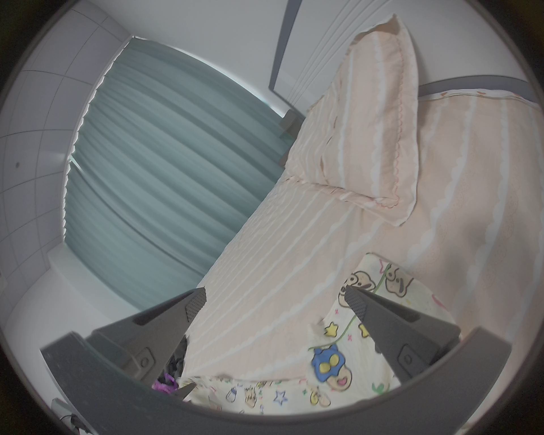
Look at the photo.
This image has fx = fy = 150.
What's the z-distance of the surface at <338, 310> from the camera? 156 millimeters.
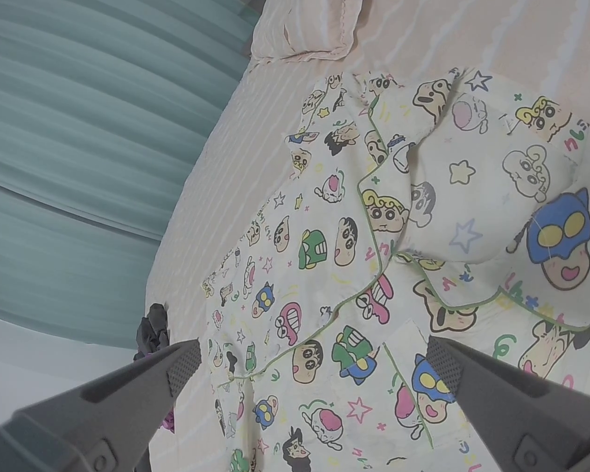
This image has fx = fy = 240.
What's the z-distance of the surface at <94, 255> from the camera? 1561 millimeters.
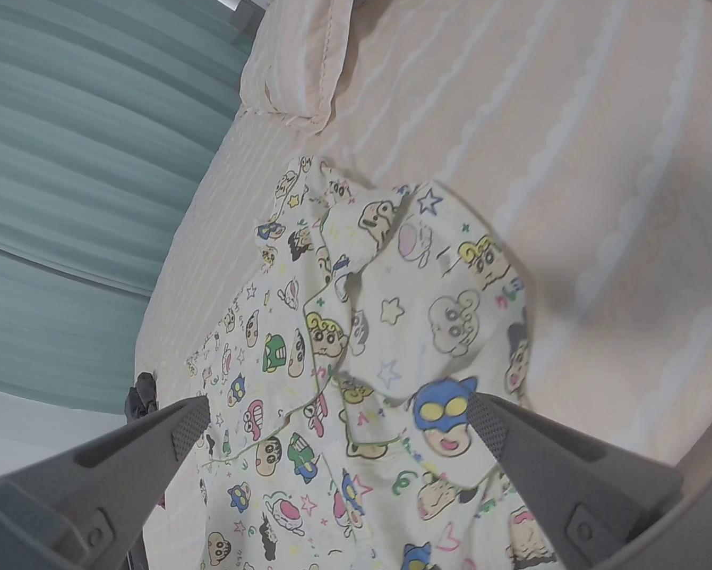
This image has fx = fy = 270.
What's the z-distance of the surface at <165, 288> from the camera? 1020 millimeters.
